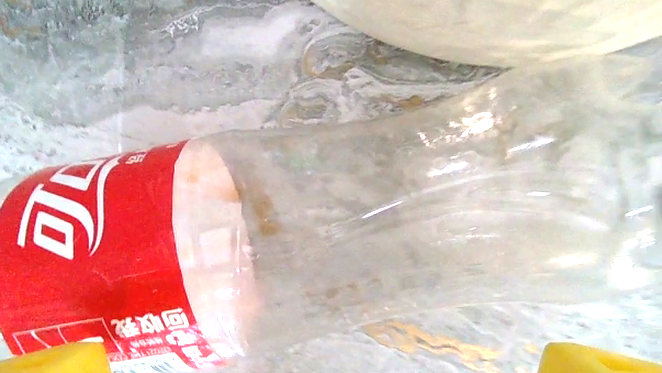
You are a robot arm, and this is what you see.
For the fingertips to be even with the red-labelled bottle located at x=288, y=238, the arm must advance 64 millimetres.
